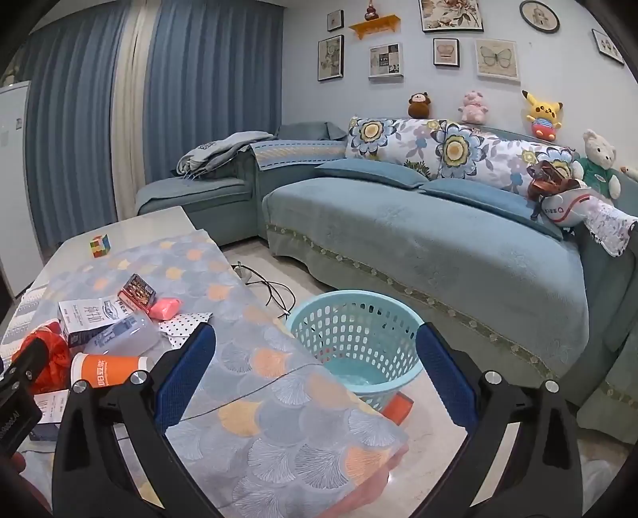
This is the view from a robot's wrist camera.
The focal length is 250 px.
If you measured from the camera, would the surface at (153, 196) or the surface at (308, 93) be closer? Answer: surface at (153, 196)
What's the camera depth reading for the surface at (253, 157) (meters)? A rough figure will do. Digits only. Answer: 1.4
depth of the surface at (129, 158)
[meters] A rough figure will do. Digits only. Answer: 1.6
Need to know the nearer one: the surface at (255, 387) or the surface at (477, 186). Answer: surface at (255, 387)
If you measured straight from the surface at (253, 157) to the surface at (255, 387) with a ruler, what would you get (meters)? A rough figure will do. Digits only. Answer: 1.4
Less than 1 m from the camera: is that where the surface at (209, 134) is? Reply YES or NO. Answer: NO
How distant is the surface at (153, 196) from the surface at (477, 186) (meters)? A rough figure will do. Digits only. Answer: 1.6
